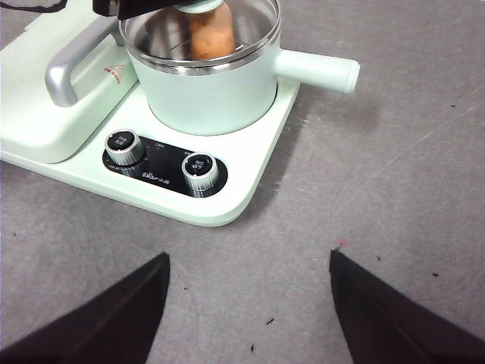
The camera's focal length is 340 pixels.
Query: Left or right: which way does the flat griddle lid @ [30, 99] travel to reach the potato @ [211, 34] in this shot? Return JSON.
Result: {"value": "right"}
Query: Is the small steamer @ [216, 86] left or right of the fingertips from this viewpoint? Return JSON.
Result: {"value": "left"}
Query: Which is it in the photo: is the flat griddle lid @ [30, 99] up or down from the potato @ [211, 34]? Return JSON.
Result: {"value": "down"}
